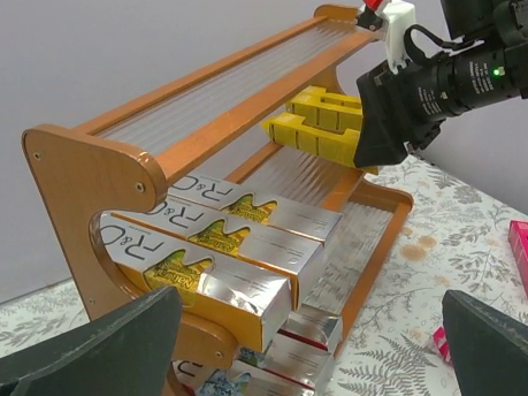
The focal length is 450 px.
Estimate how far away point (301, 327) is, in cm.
48.0
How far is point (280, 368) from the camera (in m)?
0.44
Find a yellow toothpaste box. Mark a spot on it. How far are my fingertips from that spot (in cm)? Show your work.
Where the fingertips would meet: at (310, 299), depth ≈ 14.9 cm
Yellow toothpaste box: at (243, 297), depth ≈ 32.3 cm
Ahead = object depth - fingertip depth = 32.3 - 14.9 = 17.4 cm
Right of the fingertips ≈ -4.9 cm
Down from the fingertips ≈ 2.0 cm
Total distance = √(ahead² + right² + down²) = √(17.4² + (-4.9)² + 2.0²) = 18.2 cm
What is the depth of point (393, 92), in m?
0.46
